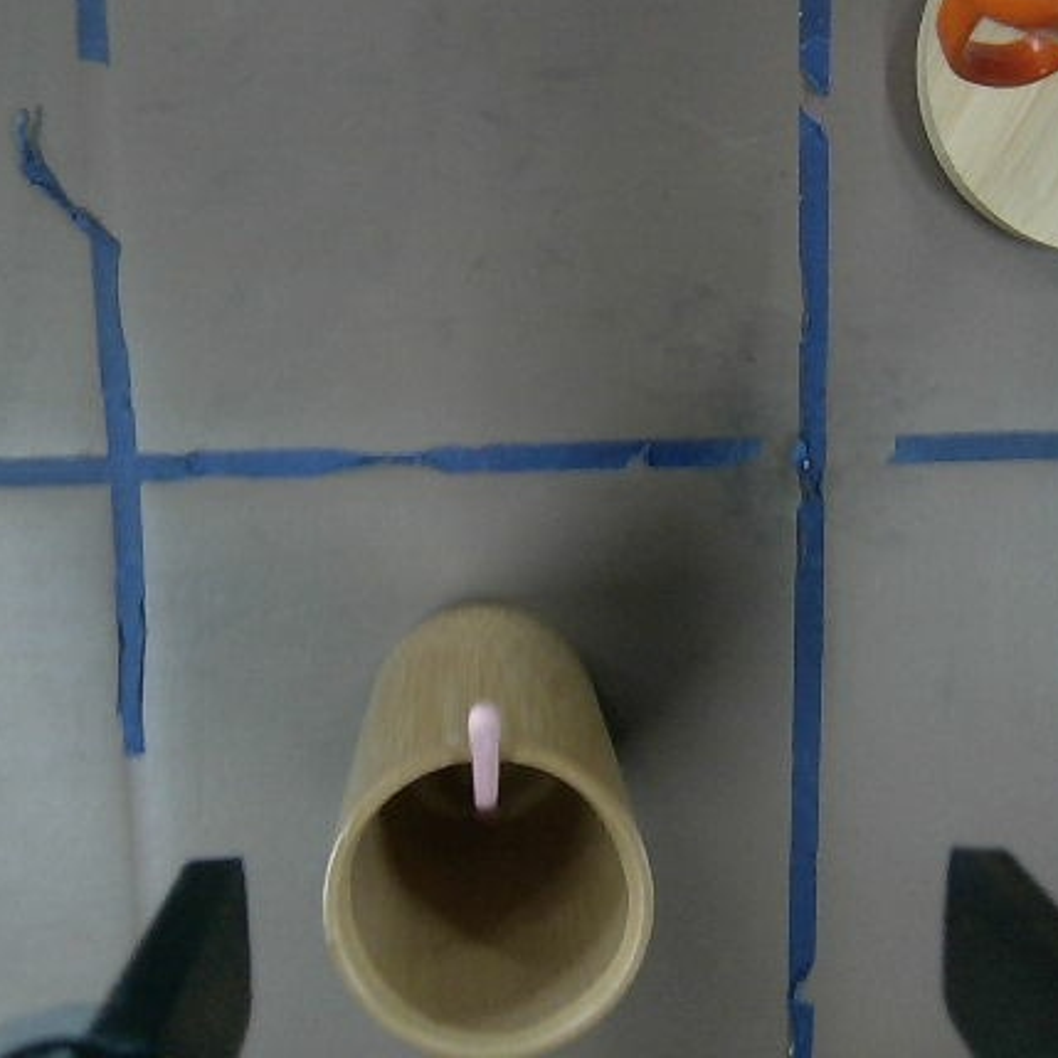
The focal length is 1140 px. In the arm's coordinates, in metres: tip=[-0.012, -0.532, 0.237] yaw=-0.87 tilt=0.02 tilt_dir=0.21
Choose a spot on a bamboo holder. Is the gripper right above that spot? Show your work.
Bamboo holder: at (477, 676)
Going straight down, the gripper lands at: (536, 584)
Error right in the picture ≈ -0.020 m
Error up in the picture ≈ -0.012 m
Picture right, in the arm's axes = (cos(yaw), sin(yaw)) = (cos(-0.87), sin(-0.87)) = (0.645, -0.764)
Picture up, in the arm's axes = (-sin(yaw), cos(yaw)) = (0.764, 0.645)
Move = error right × picture right + error up × picture up = -0.020 × (0.645, -0.764) + (-0.012) × (0.764, 0.645) = (-0.022, 0.008) m
Target = tip + move = (-0.012, -0.532) + (-0.022, 0.008) = (-0.034, -0.524) m
Length of the move = √((-0.022)² + 0.008²) = 0.023 m
Lined up (within 0.02 m)? 0.023 ≥ 0.02, so no
